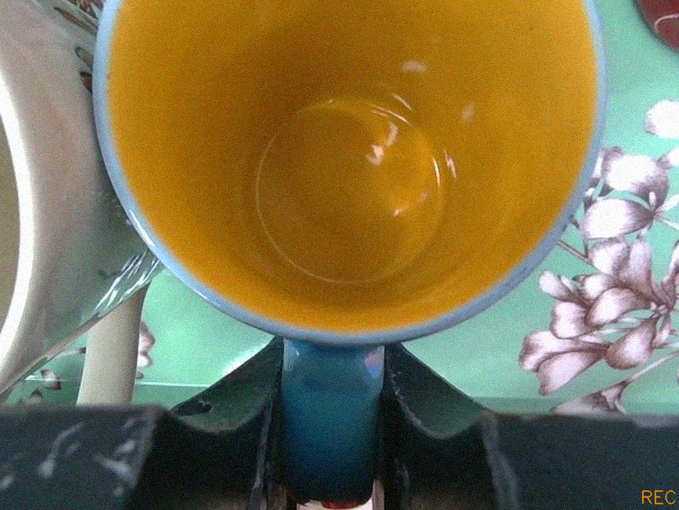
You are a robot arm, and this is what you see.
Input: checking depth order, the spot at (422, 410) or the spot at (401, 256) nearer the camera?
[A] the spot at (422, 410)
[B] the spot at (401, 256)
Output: [A]
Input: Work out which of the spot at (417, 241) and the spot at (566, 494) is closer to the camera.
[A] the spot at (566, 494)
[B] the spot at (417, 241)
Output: [A]
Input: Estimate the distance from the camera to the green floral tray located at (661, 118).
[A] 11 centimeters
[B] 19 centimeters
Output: [B]
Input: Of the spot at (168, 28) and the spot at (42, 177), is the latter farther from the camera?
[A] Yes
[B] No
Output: [B]
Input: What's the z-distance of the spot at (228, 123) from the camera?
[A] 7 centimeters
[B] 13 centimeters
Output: [B]
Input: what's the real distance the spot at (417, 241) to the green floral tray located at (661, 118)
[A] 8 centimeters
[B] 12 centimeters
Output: [B]
